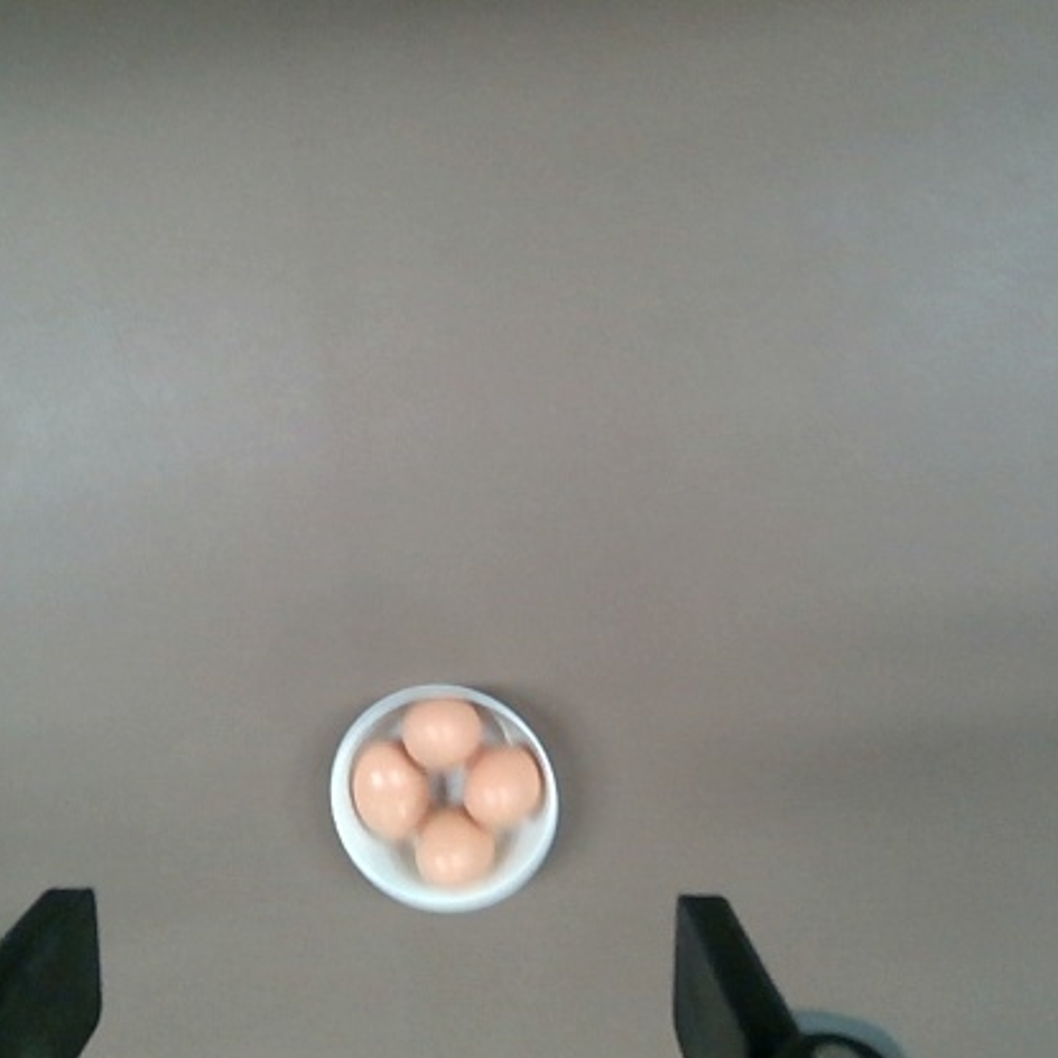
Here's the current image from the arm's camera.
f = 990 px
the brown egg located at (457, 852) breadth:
4.1 cm
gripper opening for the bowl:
12.0 cm
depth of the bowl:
52.9 cm
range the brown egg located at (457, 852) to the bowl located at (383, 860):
4.5 cm
